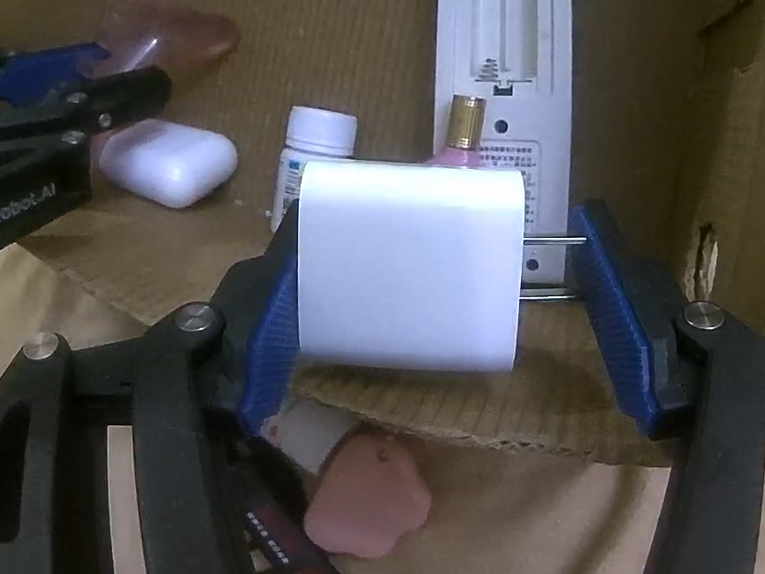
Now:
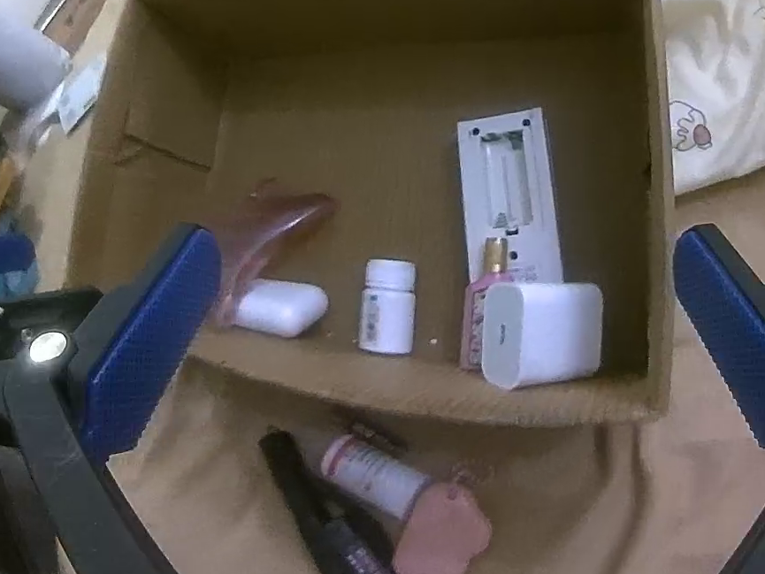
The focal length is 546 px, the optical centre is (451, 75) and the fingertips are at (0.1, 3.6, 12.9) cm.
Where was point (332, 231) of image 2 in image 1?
[254, 59]
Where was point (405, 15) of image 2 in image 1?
out of view
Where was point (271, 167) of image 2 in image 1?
out of view
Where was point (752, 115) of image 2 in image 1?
out of view
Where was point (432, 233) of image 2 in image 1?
[389, 77]
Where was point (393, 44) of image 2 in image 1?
out of view
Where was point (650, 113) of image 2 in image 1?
out of view
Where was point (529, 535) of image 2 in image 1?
[481, 511]
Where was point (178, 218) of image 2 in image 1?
[62, 35]
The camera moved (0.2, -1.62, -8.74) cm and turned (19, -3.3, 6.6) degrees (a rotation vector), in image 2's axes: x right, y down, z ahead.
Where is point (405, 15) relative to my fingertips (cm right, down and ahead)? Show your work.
In image 1: out of view, so can't triangulate
Depth ≈ 29.4 cm
Right of the camera = (x - centre x) · depth / focal length = (405 - 451) · 29.4 / 546 = -2.5 cm
Down from the camera = (y - centre y) · depth / focal length = (15 - 75) · 29.4 / 546 = -3.2 cm
From the fingertips = (right, down, depth) - fingertips = (-2.5, -3.2, 29.4) - (0.1, 3.6, 12.9) = (-2.6, -6.8, 16.5) cm
Between the fingers? no
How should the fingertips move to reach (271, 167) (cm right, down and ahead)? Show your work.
In image 1: out of view, so can't triangulate
Depth ≈ 32.4 cm
Right of the camera ≈ -11.3 cm
Down from the camera ≈ 5.8 cm
From the fingertips = (right, down, depth) - fingertips = (-11.3, 5.8, 32.4) - (0.1, 3.6, 12.9) = (-11.4, 2.2, 19.5) cm
Between the fingers? no
